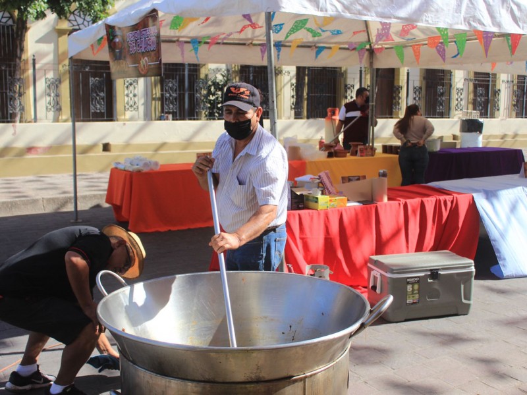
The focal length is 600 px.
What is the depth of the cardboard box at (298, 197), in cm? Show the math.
Edges: (295, 188), (295, 210)
Physical size ~ 18.5 cm
Size in pixels = 210 - 188 = 22 px
Depth = focal length * physical size / size in pixels = 600 * 18.5 / 22 = 504.5 cm
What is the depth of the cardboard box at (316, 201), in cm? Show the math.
Edges: (304, 201), (328, 203)
Physical size ~ 21.1 cm
Size in pixels = sqrt((328 - 304)**2 + (203 - 201)**2) = 24 px
Depth = focal length * physical size / size in pixels = 600 * 21.1 / 24 = 527.5 cm
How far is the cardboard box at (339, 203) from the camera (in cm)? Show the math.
Edges: (328, 202), (347, 202)
Physical size ~ 16.7 cm
Size in pixels = 347 - 328 = 19 px
Depth = focal length * physical size / size in pixels = 600 * 16.7 / 19 = 527.4 cm
